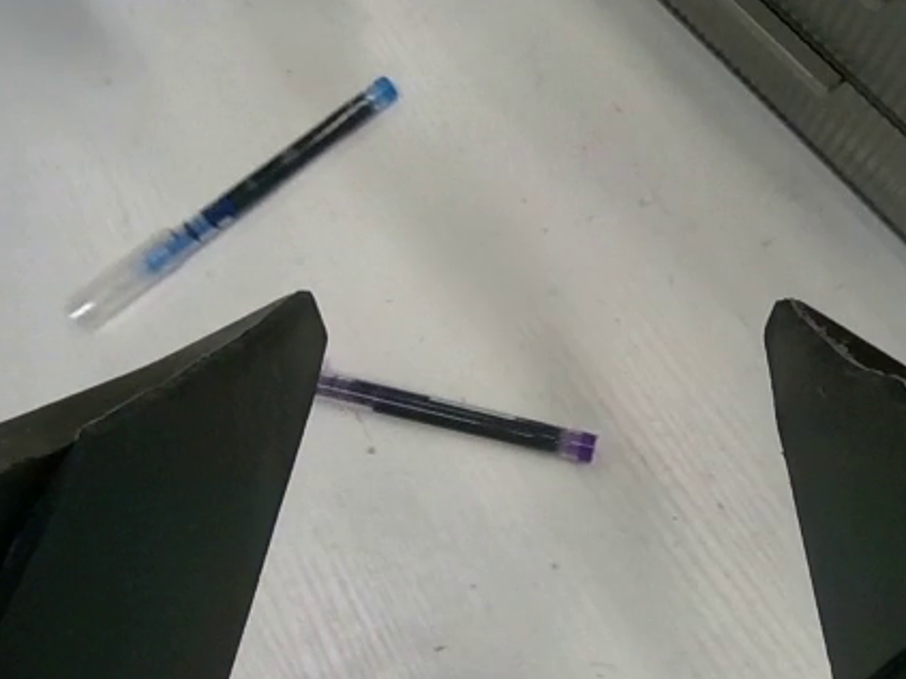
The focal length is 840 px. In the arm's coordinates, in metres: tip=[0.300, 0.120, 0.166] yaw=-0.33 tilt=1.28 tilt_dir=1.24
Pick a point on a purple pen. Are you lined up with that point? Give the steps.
Purple pen: at (570, 444)
Going straight down, the gripper lands at: (558, 439)
Error right in the picture ≈ 0.005 m
Error up in the picture ≈ -0.002 m
Picture right, in the arm's axes = (cos(yaw), sin(yaw)) = (cos(-0.33), sin(-0.33)) = (0.946, -0.324)
Picture up, in the arm's axes = (-sin(yaw), cos(yaw)) = (0.324, 0.946)
Move = error right · picture right + error up · picture up = 0.005 · (0.946, -0.324) + (-0.002) · (0.324, 0.946) = (0.004, -0.004) m
Target = tip + move = (0.300, 0.120) + (0.004, -0.004) = (0.304, 0.116) m
Distance to move = √(0.004² + (-0.004)²) = 0.006 m
Lined up (within 0.02 m)? 0.006 < 0.02, so yes
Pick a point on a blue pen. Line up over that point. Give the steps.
Blue pen: at (157, 258)
Going straight down, the gripper lands at: (558, 439)
Error right in the picture ≈ -0.151 m
Error up in the picture ≈ 0.065 m
Picture right, in the arm's axes = (cos(yaw), sin(yaw)) = (cos(-0.33), sin(-0.33)) = (0.946, -0.324)
Picture up, in the arm's axes = (-sin(yaw), cos(yaw)) = (0.324, 0.946)
Move = error right · picture right + error up · picture up = -0.151 · (0.946, -0.324) + 0.065 · (0.324, 0.946) = (-0.122, 0.110) m
Target = tip + move = (0.300, 0.120) + (-0.122, 0.110) = (0.178, 0.230) m
Distance to move = √((-0.122)² + 0.110²) = 0.164 m
Lined up to begin with (within 0.02 m)? 0.164 ≥ 0.02, so no
